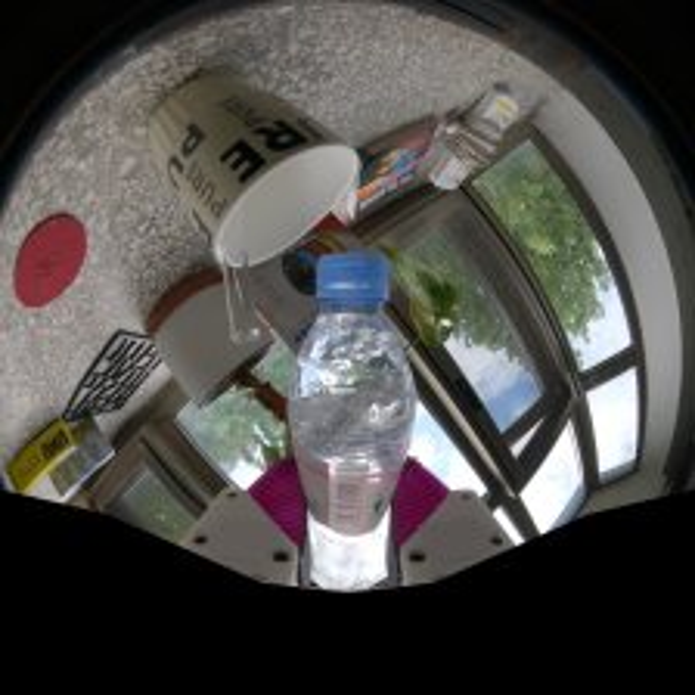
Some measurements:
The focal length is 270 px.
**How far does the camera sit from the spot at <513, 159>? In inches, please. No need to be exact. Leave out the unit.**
29

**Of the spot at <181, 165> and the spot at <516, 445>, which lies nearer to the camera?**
spot at <181, 165>

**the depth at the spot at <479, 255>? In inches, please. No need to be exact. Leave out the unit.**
35

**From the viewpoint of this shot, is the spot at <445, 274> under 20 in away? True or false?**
False.

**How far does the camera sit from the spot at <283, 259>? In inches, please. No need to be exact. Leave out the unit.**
16

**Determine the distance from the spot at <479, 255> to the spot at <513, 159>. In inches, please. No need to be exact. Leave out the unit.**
19

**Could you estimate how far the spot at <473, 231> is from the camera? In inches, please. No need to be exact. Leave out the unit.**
34

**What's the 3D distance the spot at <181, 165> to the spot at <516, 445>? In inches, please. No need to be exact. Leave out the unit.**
48

